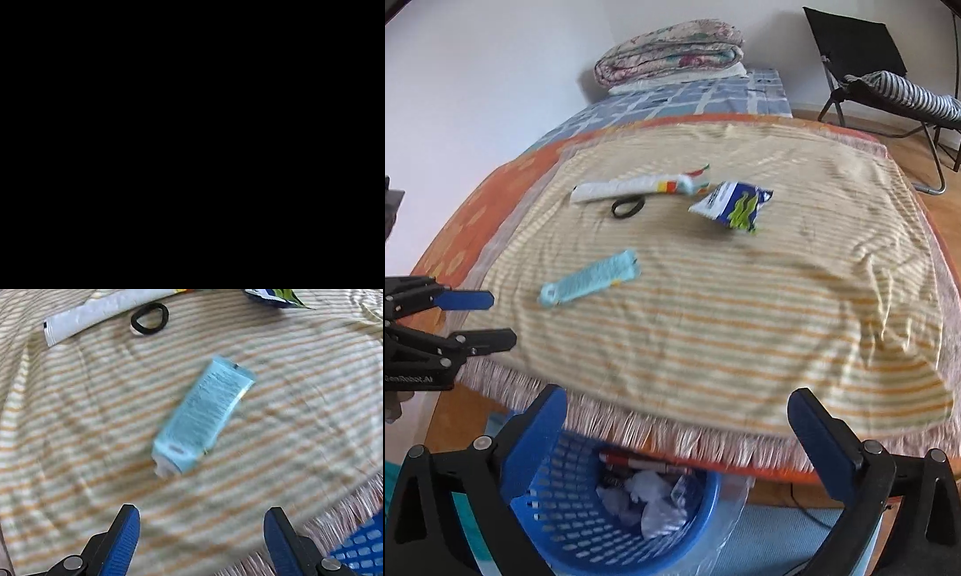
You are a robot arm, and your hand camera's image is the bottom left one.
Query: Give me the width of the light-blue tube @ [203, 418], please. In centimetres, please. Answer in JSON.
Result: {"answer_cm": 3.6}
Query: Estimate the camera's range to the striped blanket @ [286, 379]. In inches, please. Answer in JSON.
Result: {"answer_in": 8.3}
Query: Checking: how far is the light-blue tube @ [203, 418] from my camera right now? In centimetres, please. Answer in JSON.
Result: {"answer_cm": 18.5}
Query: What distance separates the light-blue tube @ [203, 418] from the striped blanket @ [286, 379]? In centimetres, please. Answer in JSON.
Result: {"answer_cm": 8.2}
